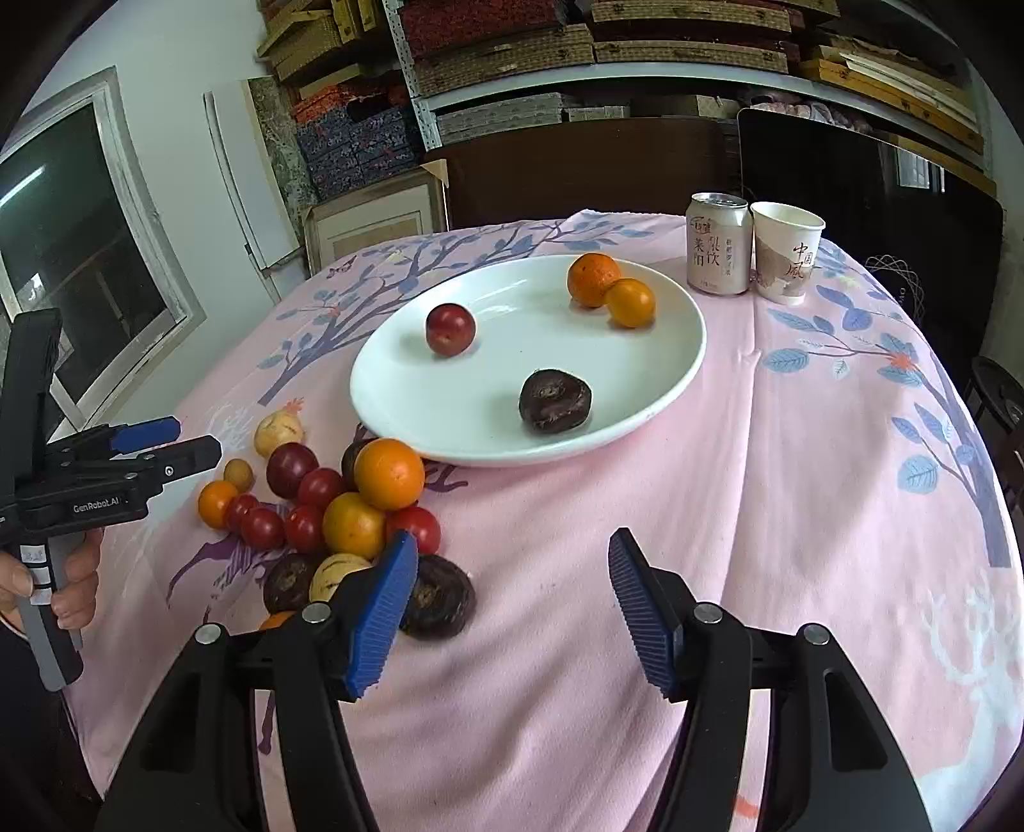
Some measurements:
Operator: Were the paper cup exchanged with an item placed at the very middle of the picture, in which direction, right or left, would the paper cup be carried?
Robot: left
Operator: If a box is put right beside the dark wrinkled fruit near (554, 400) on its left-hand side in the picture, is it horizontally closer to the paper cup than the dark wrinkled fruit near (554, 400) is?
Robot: no
